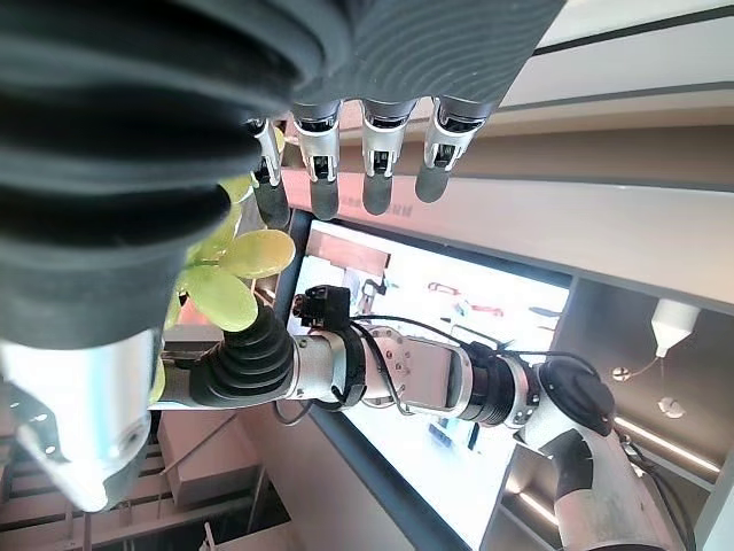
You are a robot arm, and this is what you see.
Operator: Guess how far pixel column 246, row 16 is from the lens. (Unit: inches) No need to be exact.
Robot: Pixel column 246, row 16 sits about 2 in away.
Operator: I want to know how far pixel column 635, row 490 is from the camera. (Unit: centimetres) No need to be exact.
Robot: Its depth is about 31 cm.
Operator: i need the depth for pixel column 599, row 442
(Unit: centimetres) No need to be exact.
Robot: The camera is 34 cm from pixel column 599, row 442.
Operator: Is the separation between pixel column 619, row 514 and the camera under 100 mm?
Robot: no
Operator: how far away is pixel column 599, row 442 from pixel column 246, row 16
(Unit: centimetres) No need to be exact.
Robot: Around 42 cm.
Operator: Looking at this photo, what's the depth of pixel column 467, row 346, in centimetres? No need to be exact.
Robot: 37 cm or so.
